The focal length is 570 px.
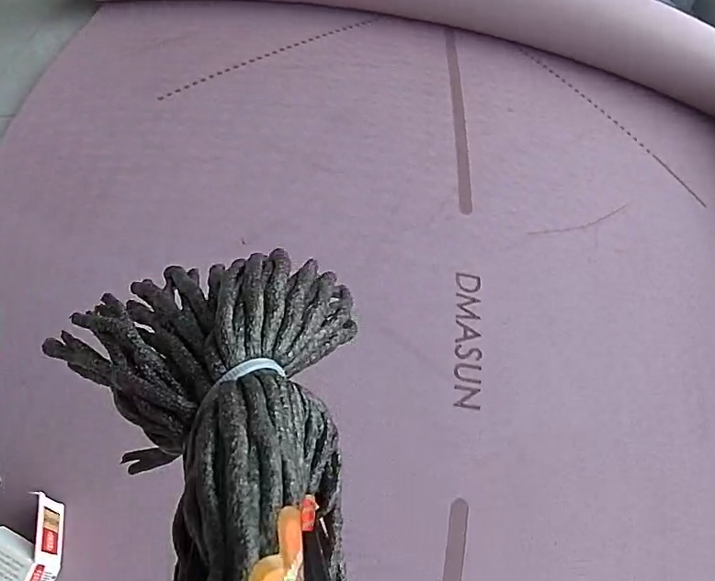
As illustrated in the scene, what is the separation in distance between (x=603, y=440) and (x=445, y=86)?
422 mm

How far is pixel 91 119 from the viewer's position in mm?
547

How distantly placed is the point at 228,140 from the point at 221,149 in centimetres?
1.5

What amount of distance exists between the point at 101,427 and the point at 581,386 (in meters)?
0.379

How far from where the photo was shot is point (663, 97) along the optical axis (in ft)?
2.359

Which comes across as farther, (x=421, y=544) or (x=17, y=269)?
(x=17, y=269)

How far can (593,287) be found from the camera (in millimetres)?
498

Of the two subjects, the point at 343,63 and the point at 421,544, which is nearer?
the point at 421,544

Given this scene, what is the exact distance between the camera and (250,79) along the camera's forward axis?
0.602 m

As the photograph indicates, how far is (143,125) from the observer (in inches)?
21.48

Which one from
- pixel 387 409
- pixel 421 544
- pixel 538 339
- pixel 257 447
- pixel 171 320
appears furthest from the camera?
pixel 538 339

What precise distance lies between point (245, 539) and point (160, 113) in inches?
21.99

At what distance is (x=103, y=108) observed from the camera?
0.559m

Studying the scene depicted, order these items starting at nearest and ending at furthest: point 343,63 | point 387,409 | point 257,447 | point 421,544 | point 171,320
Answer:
point 257,447 → point 171,320 → point 421,544 → point 387,409 → point 343,63

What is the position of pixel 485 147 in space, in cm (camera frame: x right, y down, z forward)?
(13.8, -15.4, 58.0)

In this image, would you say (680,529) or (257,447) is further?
(680,529)

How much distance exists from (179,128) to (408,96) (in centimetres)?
25.0

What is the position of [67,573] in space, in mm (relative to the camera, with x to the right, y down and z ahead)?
(-193, 186, 309)

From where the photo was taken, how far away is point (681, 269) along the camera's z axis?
533 millimetres

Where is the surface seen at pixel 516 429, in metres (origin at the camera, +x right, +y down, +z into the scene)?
(0.123, 0.100, 0.411)

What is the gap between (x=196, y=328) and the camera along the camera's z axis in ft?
0.412

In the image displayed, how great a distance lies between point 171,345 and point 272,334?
0.92 inches

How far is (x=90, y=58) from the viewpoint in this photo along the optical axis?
0.614m
